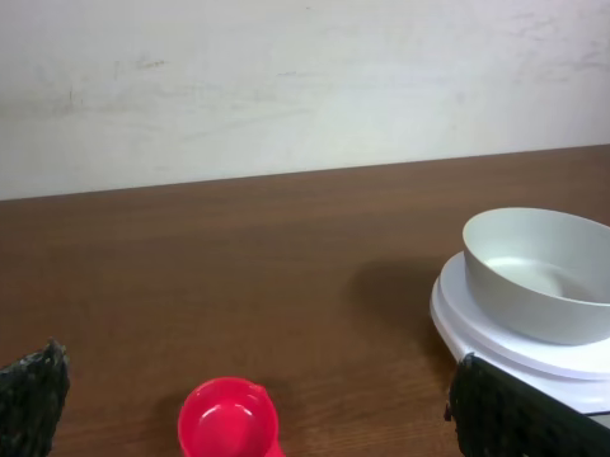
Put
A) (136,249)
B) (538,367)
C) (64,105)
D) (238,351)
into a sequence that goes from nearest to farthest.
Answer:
(538,367), (238,351), (136,249), (64,105)

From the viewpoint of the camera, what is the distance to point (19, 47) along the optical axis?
477 millimetres

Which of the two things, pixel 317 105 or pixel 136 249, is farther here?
pixel 317 105

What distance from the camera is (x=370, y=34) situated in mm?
573

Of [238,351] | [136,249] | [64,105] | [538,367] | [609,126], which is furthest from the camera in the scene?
[609,126]

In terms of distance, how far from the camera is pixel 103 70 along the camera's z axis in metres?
0.513

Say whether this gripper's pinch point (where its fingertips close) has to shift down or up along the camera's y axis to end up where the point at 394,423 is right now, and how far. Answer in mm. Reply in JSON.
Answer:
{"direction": "down", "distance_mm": 94}

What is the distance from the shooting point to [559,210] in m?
0.543

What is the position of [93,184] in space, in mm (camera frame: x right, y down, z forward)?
(-310, -64, 577)

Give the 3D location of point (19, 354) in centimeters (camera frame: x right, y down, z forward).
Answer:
(-23.1, 10.3, 31.1)

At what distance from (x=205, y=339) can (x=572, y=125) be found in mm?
699

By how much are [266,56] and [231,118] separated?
9.6 cm

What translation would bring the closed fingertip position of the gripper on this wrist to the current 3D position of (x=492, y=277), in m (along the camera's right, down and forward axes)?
(0.131, -0.002, 0.186)

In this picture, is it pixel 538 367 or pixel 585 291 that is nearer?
pixel 538 367

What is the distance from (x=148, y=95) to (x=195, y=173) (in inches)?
4.99

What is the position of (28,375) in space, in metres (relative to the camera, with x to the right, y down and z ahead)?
(-0.054, 0.029, 0.075)

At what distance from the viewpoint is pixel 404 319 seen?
363 millimetres

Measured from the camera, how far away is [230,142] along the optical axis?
598mm

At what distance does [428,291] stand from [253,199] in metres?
0.265

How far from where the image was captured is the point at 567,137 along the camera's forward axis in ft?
2.392

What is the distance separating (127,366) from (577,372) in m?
0.311

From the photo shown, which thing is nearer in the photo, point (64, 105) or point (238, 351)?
point (238, 351)

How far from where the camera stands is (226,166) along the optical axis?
61.3 centimetres

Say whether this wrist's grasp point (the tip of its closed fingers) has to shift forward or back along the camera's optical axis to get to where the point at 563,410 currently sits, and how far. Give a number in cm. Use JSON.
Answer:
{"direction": "back", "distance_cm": 2.3}

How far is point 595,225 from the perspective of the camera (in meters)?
0.333

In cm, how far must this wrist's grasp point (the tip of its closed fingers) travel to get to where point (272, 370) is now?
22.8

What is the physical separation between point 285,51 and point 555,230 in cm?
39.2
